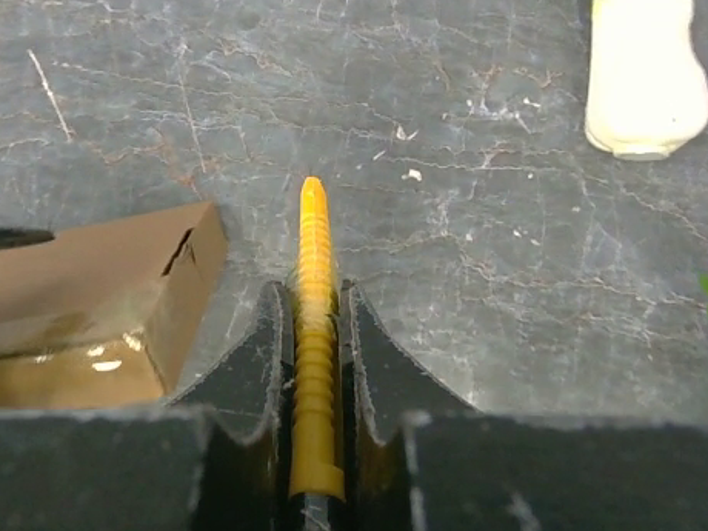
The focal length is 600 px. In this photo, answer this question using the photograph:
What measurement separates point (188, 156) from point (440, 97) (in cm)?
15.1

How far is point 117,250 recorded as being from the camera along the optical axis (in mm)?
298

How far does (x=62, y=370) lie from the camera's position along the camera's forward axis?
8.59 inches

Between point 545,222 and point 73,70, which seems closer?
point 545,222

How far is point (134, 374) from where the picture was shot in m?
0.221

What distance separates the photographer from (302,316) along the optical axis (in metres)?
0.131

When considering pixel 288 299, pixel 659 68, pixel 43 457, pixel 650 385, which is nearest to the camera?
pixel 43 457

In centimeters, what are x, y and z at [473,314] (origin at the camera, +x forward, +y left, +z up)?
(33.2, -6.4, -2.6)

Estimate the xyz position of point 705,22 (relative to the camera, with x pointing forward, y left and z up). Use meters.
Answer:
(0.331, -0.195, 0.135)

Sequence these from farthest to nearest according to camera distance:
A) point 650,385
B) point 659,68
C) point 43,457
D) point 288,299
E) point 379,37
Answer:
point 379,37 > point 650,385 > point 659,68 > point 288,299 > point 43,457

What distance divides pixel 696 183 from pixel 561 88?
8.8cm

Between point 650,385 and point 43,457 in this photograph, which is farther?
point 650,385

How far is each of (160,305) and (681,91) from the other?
0.819ft

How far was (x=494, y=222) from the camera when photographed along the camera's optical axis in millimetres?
334

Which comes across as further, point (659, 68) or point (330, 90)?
point (330, 90)

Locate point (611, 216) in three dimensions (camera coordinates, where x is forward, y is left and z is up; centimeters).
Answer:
(32.9, -13.9, 2.7)

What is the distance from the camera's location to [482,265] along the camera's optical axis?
333 mm

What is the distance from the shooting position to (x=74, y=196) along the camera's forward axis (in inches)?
13.95

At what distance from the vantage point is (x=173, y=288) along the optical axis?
0.845ft

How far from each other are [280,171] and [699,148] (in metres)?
0.230

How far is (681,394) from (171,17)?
35.8cm

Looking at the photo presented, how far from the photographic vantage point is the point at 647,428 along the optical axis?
40mm
